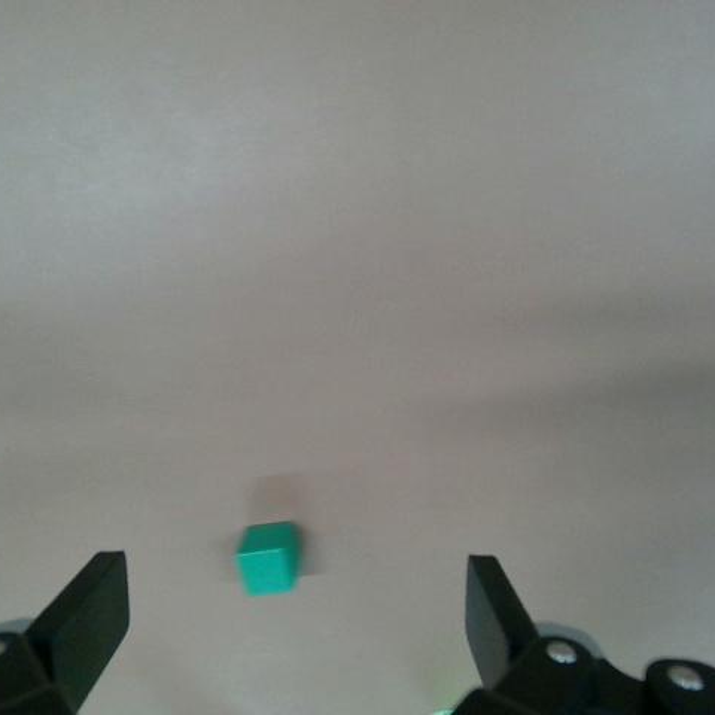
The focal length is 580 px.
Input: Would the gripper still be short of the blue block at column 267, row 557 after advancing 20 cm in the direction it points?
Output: Yes.
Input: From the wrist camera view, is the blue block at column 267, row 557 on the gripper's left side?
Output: Yes.
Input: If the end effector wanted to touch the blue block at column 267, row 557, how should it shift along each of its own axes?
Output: Left by 5.6 cm, then down by 16.9 cm, then forward by 36.0 cm.
